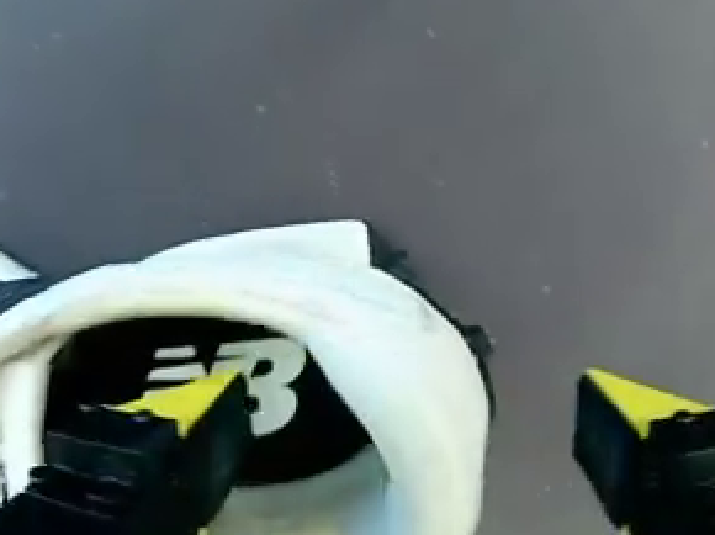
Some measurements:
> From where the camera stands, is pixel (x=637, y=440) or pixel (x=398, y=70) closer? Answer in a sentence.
In this photo, of pixel (x=637, y=440) and pixel (x=398, y=70), the one closer to the camera is pixel (x=637, y=440).
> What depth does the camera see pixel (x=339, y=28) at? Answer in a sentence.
Relative to the camera, pixel (x=339, y=28) sits at a depth of 18.2cm.
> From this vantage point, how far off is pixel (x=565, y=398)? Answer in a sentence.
Along the camera's viewing axis, pixel (x=565, y=398) is 20.0cm out.
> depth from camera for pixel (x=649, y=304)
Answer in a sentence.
The z-distance from the camera to pixel (x=649, y=304) is 20.2cm.
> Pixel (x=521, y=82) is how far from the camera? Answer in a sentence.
Pixel (x=521, y=82) sits 19.0cm from the camera.
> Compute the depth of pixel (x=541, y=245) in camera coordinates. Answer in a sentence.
The camera's distance to pixel (x=541, y=245) comes out to 19.5cm.
